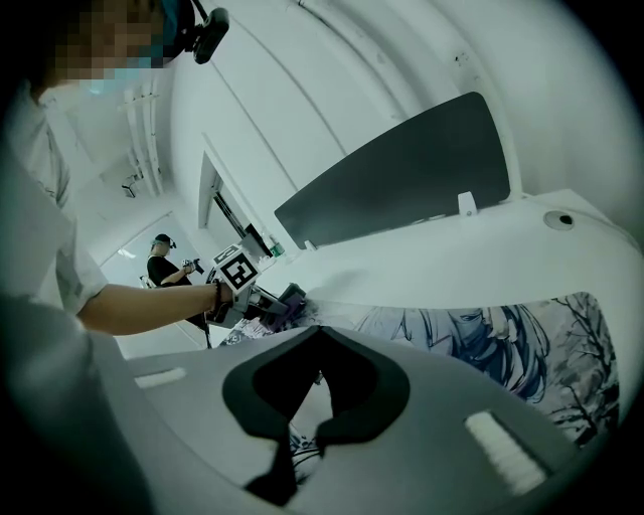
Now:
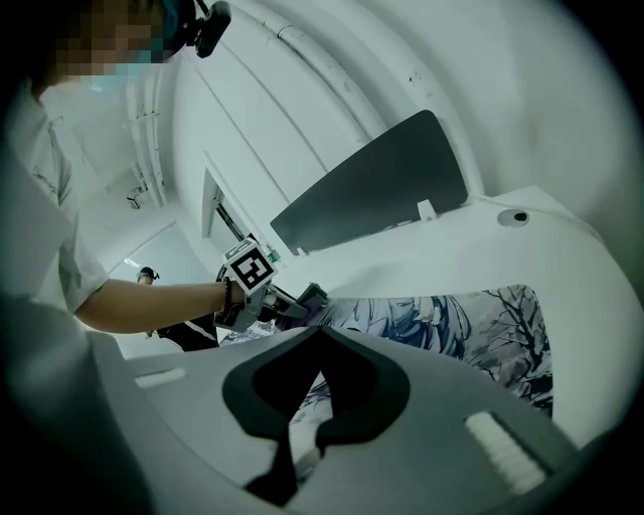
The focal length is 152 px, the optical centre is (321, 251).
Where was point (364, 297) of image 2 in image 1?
[412, 307]
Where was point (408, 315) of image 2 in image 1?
[479, 331]
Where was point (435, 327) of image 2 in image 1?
[513, 345]
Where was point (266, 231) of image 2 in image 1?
[268, 222]
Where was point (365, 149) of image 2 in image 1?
[404, 126]
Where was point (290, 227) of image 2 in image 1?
[295, 219]
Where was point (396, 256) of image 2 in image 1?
[441, 256]
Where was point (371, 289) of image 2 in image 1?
[419, 296]
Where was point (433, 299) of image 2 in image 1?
[504, 309]
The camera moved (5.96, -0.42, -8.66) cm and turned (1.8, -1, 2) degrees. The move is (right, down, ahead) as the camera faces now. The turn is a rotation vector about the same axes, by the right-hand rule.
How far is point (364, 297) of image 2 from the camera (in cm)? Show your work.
In image 1: (412, 307)
Lens distortion: too large to triangulate
Depth ≈ 28.8 cm
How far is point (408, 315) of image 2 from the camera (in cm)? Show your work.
In image 1: (479, 331)
Lens distortion: too large to triangulate
Depth ≈ 19.6 cm
